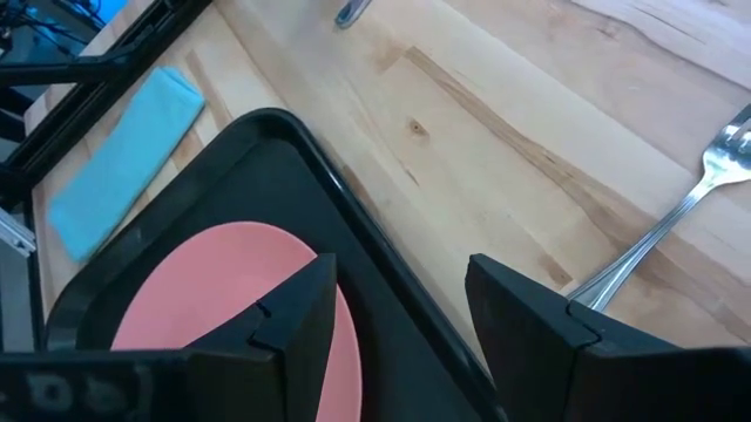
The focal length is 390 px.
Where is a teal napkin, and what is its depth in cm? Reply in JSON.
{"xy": [89, 206], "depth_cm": 44.5}
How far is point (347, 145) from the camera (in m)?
0.325
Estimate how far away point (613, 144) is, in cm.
23.7
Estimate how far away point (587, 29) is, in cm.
26.7
